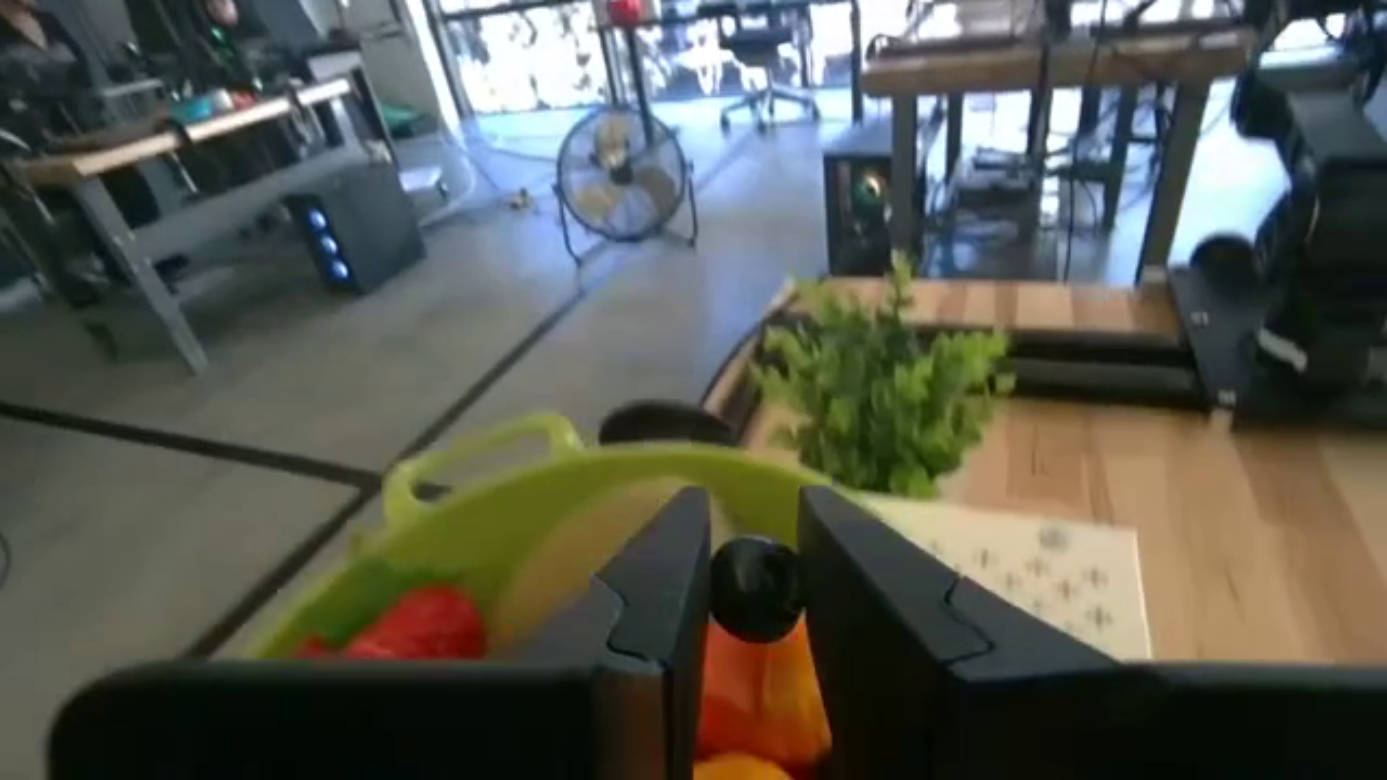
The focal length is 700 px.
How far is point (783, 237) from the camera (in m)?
2.929
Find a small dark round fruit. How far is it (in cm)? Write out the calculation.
Location: (755, 590)
Endpoints: (755, 642), (760, 538)
Apparent size = √((760 - 755)² + (642 - 538)²) = 104 px
True size ≈ 1.5 cm
Depth = focal length × true size / apparent size = 700 × 1.5 / 104 = 10.1 cm
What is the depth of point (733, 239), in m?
2.991
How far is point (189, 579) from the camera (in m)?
1.741
